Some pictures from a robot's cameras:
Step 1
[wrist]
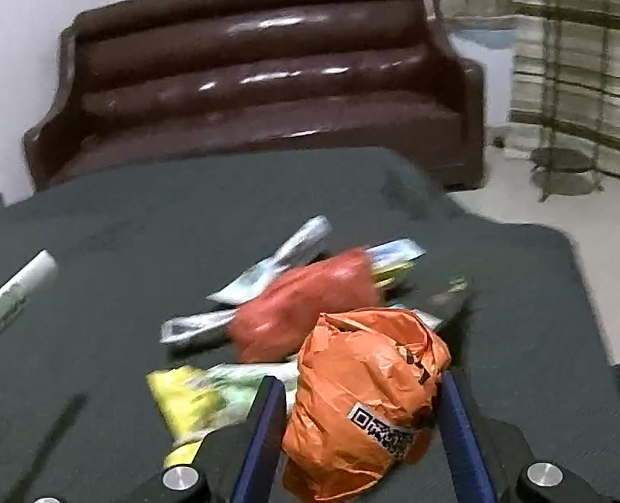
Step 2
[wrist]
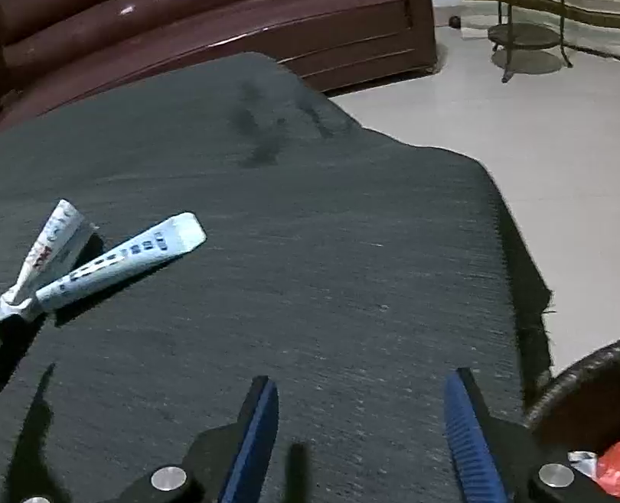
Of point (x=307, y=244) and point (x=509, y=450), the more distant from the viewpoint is point (x=307, y=244).
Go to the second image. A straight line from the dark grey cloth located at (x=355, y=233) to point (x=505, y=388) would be 0.09 meters long.
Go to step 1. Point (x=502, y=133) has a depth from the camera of 2.22 meters.
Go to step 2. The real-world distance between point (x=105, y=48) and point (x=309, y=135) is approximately 1.77 meters.
